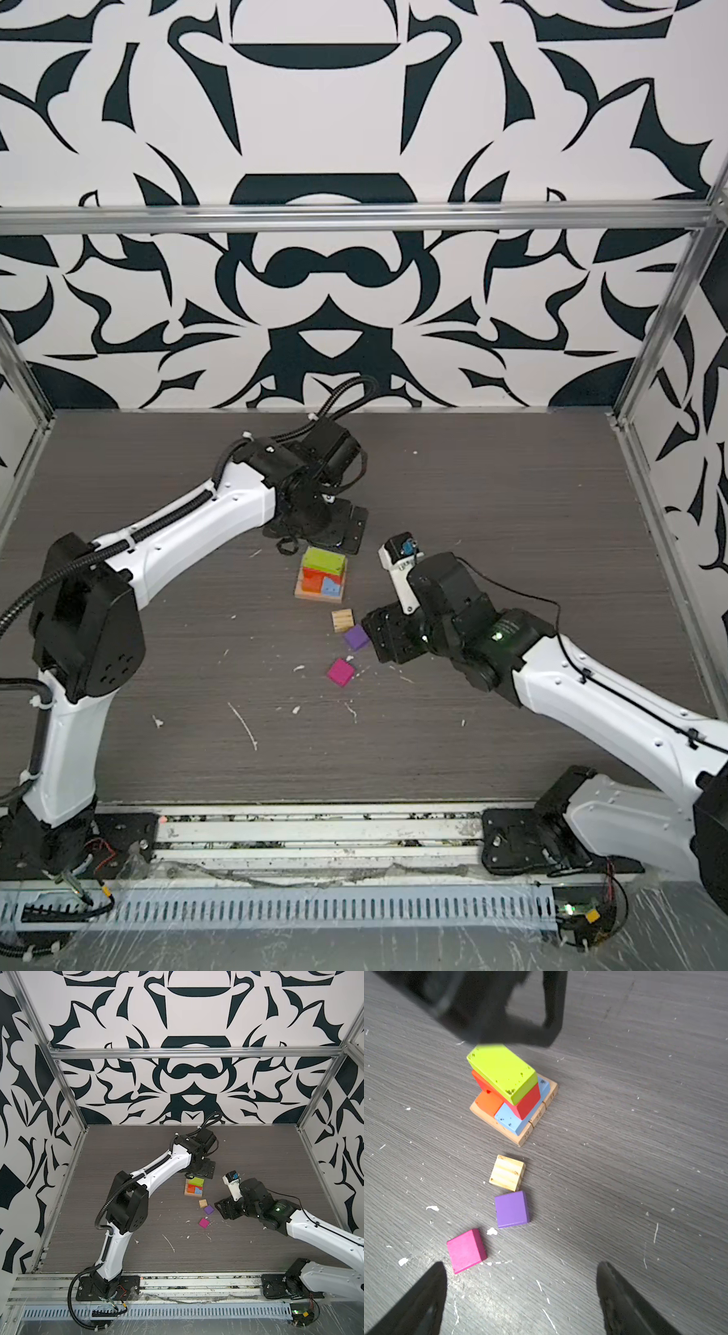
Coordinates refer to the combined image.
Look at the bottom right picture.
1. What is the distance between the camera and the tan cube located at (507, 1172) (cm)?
About 20.7 cm from the camera.
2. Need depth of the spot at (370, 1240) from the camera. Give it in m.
0.215 m.
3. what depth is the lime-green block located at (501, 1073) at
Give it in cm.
It's roughly 16.6 cm from the lens.
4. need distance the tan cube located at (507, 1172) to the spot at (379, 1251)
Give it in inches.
About 6.7 in.
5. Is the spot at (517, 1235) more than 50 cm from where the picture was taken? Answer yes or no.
no
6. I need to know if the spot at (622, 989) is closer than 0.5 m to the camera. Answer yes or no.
yes
